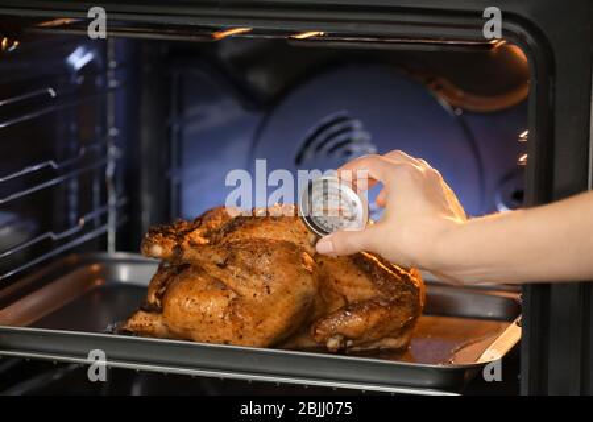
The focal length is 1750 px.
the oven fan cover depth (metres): 1.9
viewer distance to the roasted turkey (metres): 1.6
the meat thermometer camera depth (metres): 1.5
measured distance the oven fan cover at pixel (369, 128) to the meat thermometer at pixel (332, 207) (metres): 0.4
